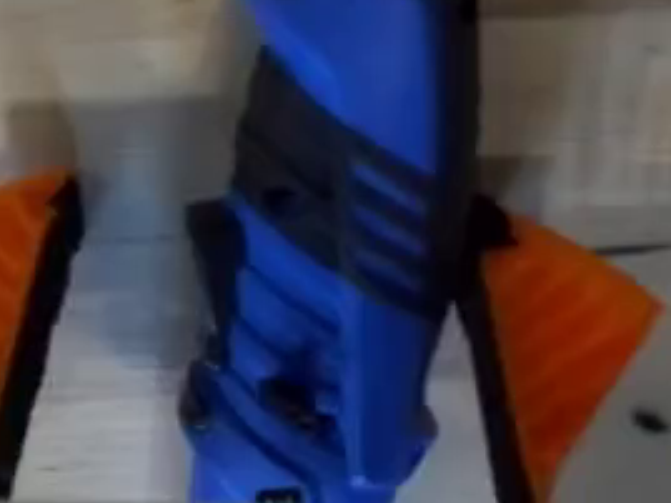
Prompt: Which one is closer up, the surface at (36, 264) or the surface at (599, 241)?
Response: The surface at (36, 264).

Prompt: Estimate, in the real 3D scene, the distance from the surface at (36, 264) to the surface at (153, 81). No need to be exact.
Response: About 4 centimeters.

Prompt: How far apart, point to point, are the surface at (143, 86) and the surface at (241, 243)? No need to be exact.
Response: About 4 centimeters.

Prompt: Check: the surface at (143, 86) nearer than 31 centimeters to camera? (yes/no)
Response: Yes.

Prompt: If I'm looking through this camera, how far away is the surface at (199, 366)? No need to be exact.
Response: About 20 centimeters.

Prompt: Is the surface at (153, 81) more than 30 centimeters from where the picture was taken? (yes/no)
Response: No.

